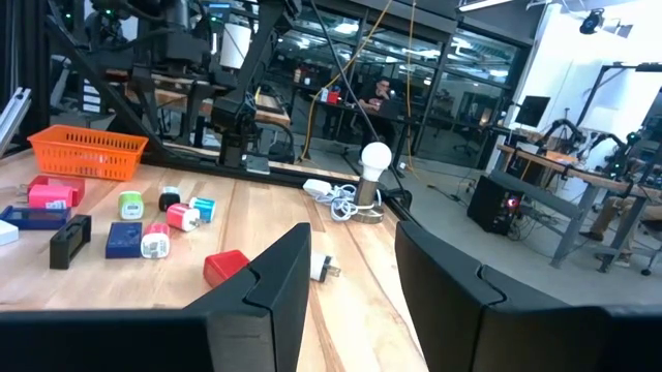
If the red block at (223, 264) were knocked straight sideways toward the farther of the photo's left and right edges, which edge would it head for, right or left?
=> Right.
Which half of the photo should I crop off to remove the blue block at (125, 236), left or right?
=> Left.
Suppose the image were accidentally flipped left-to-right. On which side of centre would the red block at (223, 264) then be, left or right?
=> Right.
